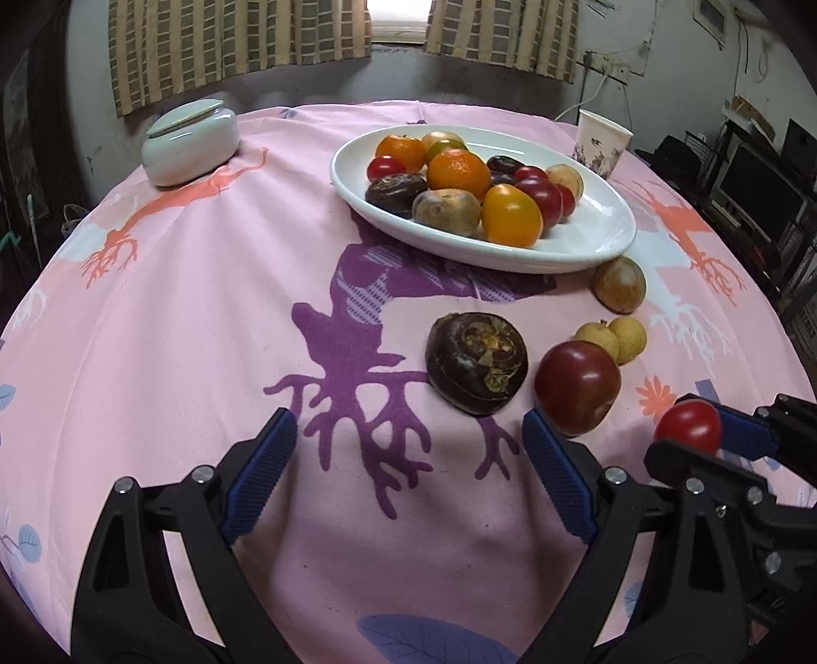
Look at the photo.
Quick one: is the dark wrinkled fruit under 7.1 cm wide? yes
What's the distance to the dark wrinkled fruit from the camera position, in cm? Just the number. 11.6
